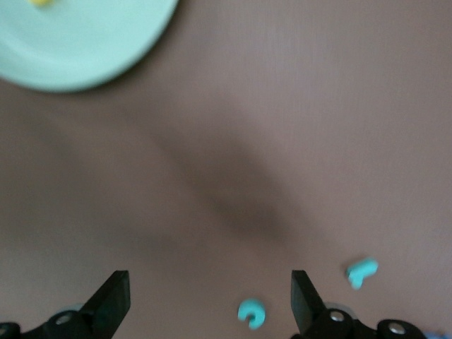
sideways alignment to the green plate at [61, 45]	11.4 cm to the left.
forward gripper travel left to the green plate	5.1 cm.
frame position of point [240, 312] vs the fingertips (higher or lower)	Lower.
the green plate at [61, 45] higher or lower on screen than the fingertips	Higher.
